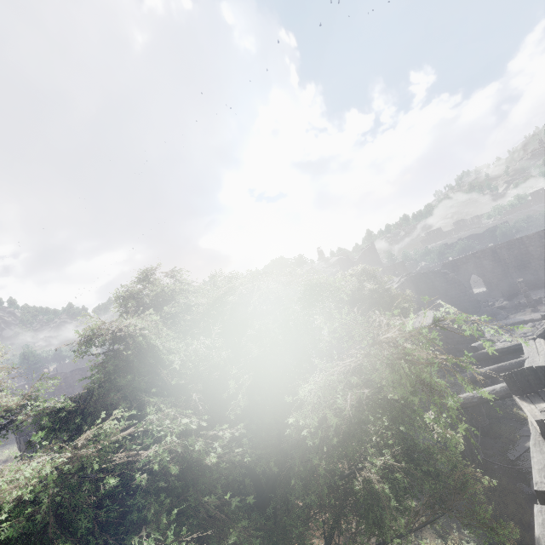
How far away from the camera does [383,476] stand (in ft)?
14.3

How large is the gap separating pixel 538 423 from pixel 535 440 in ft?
2.03

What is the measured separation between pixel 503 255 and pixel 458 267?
17.5ft

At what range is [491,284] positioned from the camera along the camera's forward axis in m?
38.2

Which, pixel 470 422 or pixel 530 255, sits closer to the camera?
pixel 470 422

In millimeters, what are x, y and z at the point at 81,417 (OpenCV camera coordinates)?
(-2767, 2101, 3943)

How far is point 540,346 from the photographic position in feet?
33.8

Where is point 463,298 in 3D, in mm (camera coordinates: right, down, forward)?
(22713, 3086, 32375)

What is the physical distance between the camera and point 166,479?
2.74m

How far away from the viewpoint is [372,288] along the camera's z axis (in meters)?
16.5

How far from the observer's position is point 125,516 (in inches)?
92.6

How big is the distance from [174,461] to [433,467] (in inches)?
153

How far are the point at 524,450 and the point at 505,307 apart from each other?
26050mm

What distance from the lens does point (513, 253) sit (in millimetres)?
36438

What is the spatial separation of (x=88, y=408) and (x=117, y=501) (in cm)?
198

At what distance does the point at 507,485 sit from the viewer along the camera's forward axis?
27.7 ft

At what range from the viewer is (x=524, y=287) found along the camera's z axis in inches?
1062

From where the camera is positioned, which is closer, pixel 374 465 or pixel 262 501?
pixel 262 501

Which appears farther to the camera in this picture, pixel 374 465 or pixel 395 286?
pixel 395 286

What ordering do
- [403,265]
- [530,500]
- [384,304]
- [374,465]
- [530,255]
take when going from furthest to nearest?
[403,265], [530,255], [384,304], [530,500], [374,465]

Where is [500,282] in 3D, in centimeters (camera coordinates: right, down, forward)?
(3145, 135, 3762)

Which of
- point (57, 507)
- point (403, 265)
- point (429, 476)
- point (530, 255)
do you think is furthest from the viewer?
point (403, 265)

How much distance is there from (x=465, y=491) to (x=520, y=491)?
6934mm
